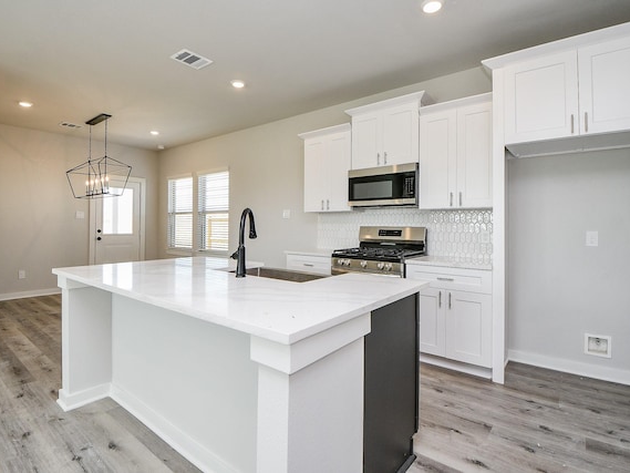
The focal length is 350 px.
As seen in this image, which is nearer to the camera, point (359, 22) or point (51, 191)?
point (359, 22)

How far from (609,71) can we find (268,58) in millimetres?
2453

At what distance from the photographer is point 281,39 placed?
107 inches

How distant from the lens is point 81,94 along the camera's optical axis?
381cm

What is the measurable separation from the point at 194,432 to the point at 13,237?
5325 millimetres

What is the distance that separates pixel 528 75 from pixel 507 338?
210 centimetres

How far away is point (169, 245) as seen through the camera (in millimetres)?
6629

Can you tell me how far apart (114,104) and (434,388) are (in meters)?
4.53

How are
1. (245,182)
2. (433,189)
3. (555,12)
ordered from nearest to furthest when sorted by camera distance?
(555,12)
(433,189)
(245,182)

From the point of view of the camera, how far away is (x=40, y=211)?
17.7 ft

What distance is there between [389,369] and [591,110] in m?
2.18

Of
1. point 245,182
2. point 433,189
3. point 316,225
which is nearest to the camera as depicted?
point 433,189

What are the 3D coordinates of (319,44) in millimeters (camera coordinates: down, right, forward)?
(-1547, 31, 2812)

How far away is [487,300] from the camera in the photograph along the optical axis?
2.70m

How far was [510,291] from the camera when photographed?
10.2 ft

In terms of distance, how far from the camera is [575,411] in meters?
2.23

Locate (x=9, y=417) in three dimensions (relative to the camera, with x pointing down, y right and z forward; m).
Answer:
(1.09, -1.85, 2.06)

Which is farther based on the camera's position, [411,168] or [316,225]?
[316,225]

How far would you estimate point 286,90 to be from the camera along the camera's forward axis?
3721 mm

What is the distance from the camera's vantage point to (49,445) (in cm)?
180

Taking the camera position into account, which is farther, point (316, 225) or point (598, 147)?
point (316, 225)

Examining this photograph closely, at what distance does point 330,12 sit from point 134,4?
132 centimetres

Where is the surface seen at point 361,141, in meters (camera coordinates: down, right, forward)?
(-0.98, 0.47, 3.58)
